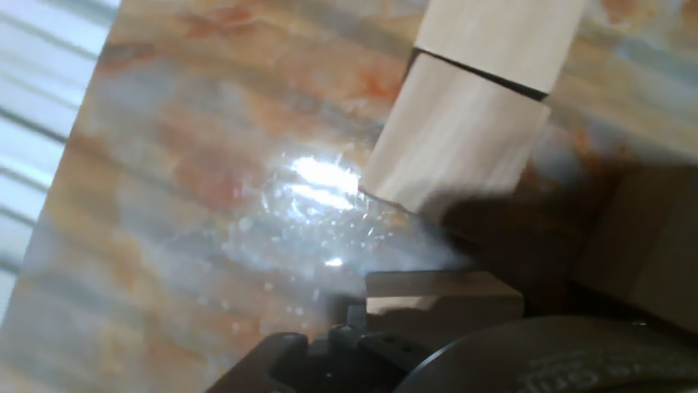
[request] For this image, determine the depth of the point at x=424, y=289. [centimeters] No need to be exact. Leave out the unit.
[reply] 20
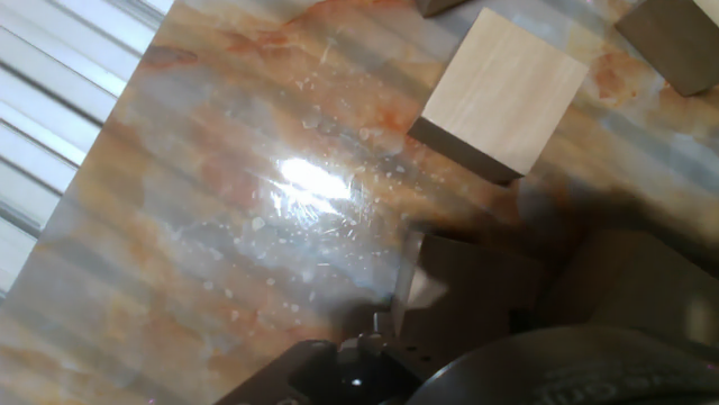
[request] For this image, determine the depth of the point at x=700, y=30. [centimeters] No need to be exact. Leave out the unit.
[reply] 26
